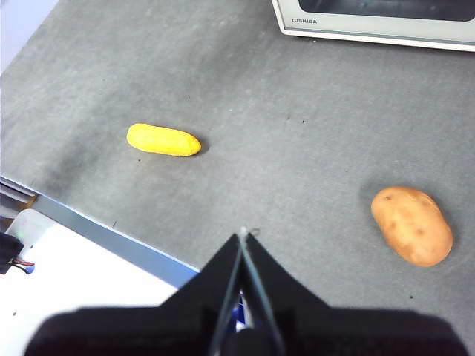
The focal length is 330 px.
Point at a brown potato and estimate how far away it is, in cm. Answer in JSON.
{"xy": [412, 225], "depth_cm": 33.8}
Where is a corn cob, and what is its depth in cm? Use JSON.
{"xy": [164, 140], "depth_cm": 51.3}
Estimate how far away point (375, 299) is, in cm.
37.2
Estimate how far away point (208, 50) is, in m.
0.621
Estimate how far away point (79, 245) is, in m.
0.526
